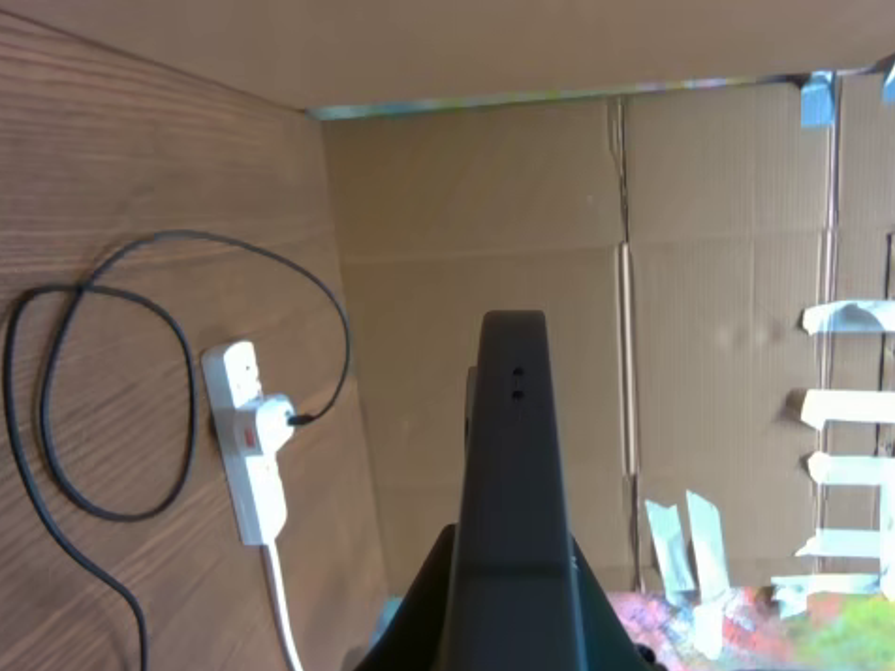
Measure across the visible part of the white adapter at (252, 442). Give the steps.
True size ~ 6.6 cm
Endpoints: (222, 450), (292, 434)
Size in the image = sqrt((292 - 222)**2 + (450 - 434)**2) = 72 px
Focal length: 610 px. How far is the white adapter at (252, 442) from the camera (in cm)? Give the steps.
Depth = focal length * true size / size in the image = 610 * 6.6 / 72 = 55.9 cm
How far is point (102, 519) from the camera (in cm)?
43.4
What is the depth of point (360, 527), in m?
0.957
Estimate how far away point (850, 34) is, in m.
0.635
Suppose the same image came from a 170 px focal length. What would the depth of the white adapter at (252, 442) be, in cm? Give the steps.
Depth = focal length * true size / size in the image = 170 * 6.6 / 72 = 15.6 cm
